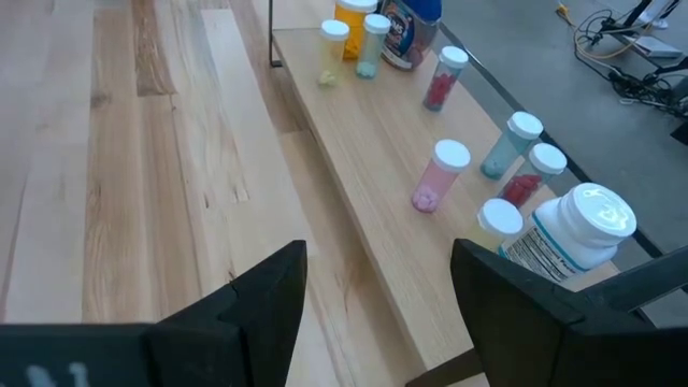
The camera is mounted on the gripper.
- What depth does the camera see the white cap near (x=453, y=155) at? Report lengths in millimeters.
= 246
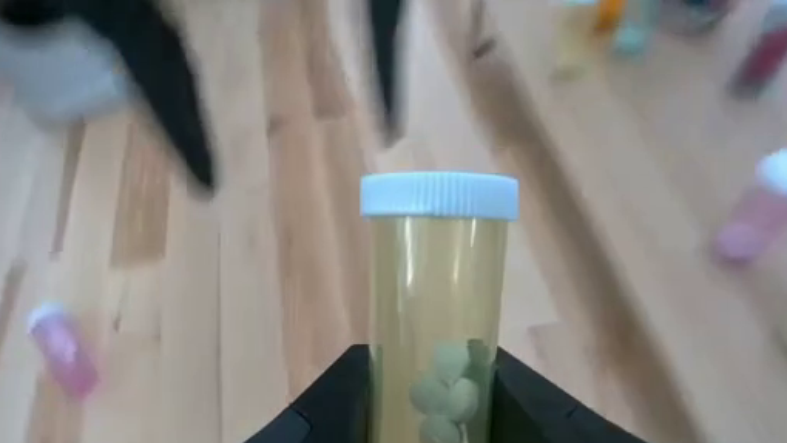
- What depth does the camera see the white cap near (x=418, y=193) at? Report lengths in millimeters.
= 77
